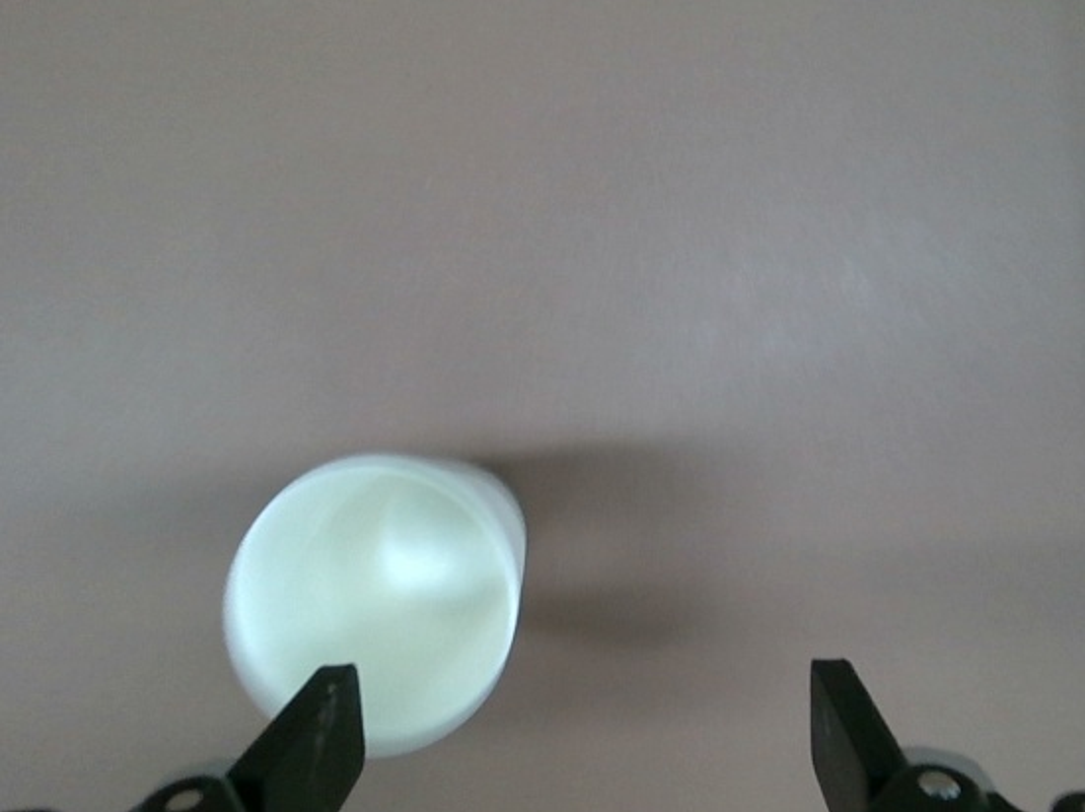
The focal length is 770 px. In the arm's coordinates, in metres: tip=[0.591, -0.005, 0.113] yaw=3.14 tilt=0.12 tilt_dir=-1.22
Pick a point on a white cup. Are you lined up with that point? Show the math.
White cup: pixel (383, 560)
Going straight down, the gripper lands at: (616, 560)
Error right in the picture ~ -0.078 m
Error up in the picture ~ 0.004 m
Picture right, in the arm's axes = (cos(yaw), sin(yaw)) = (cos(3.14), sin(3.14)) = (-1.000, 0.002)
Picture up, in the arm's axes = (-sin(yaw), cos(yaw)) = (-0.002, -1.000)
Move = error right * picture right + error up * picture up = -0.078 * (-1.000, 0.002) + 0.004 * (-0.002, -1.000) = (0.078, -0.004) m
Target = tip + move = (0.591, -0.005) + (0.078, -0.004) = (0.669, -0.009) m
Distance to move = sqrt(0.078**2 + (-0.004)**2) = 0.078 m
Lined up (within 0.02 m)? 0.078 >= 0.02, so no
